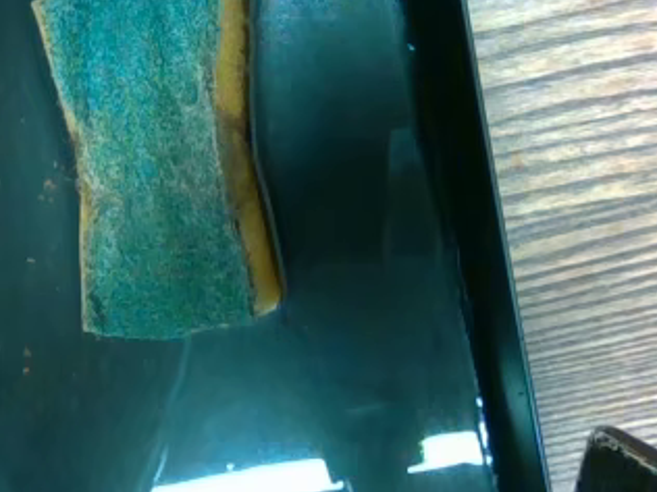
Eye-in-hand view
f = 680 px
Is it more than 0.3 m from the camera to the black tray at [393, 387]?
no
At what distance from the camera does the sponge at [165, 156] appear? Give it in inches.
approximately 6.6 in
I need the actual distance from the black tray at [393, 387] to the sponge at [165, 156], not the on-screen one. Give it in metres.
approximately 0.103 m
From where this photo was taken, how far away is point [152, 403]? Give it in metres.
approximately 0.215 m
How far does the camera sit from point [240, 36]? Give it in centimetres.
approximately 17.4 cm
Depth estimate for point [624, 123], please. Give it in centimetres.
approximately 20.2 cm
